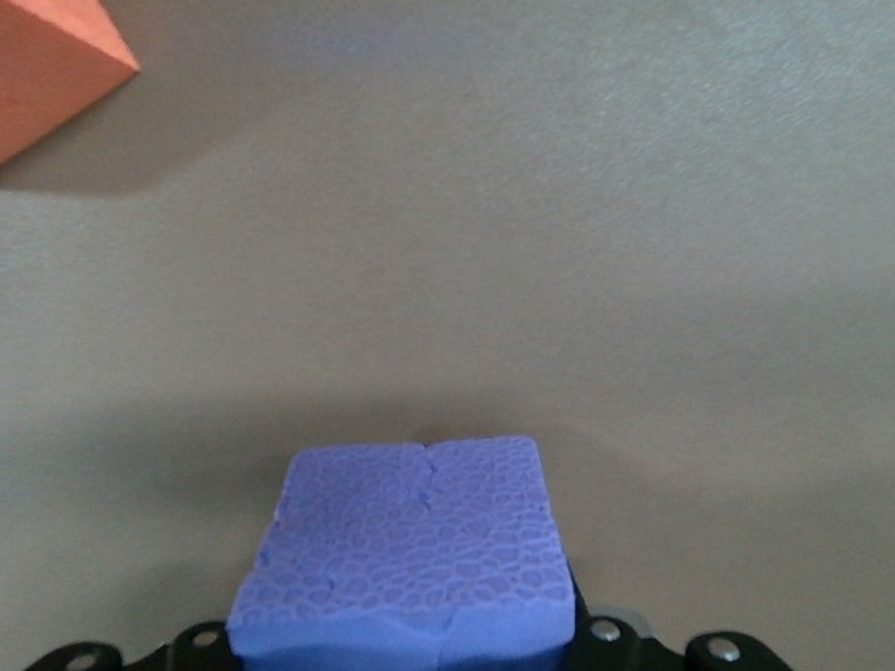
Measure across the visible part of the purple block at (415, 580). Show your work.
True span ≈ 5.8 cm
Edge pixels: (247, 580), (569, 580)
Span in pixels = 569 − 247 = 322 px
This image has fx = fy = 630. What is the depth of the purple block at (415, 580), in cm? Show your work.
Depth = focal length × true span ÷ span in pixels = 630 × 5.8 ÷ 322 = 11.3 cm
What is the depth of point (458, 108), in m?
0.172
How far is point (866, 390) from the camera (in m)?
0.178
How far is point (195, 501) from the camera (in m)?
0.188
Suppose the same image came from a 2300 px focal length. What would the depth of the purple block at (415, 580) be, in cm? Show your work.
Depth = focal length × true span ÷ span in pixels = 2300 × 5.8 ÷ 322 = 41.4 cm
